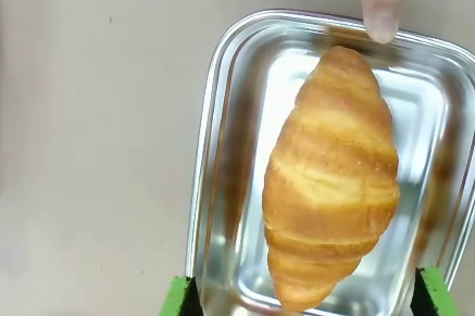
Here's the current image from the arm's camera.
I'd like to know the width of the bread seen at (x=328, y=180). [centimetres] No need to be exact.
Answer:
6
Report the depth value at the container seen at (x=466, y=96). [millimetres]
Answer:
172
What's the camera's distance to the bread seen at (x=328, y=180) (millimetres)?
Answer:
178
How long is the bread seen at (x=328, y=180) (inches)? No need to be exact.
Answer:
5
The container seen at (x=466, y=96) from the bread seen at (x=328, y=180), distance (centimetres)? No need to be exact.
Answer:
8
